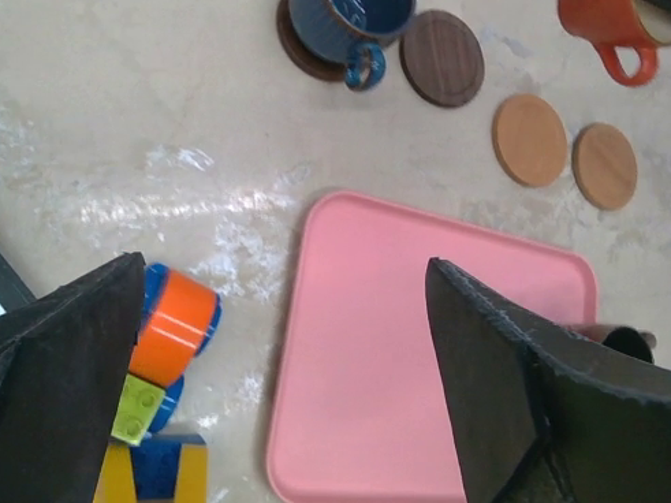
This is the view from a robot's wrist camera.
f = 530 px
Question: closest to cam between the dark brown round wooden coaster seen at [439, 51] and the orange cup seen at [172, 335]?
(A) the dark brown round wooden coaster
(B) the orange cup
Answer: (B) the orange cup

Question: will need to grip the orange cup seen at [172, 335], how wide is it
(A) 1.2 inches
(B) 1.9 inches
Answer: (A) 1.2 inches

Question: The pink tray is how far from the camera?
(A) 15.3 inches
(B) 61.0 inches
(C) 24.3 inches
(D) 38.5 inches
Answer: (A) 15.3 inches

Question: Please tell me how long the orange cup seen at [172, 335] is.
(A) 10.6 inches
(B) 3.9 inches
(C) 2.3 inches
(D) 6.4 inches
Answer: (C) 2.3 inches

